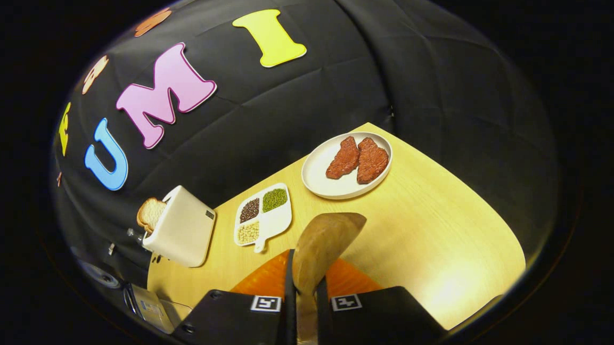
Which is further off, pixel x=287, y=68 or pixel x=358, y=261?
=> pixel x=287, y=68
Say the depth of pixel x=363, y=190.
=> 10.8 inches
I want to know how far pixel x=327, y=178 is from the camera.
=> 14.3 inches
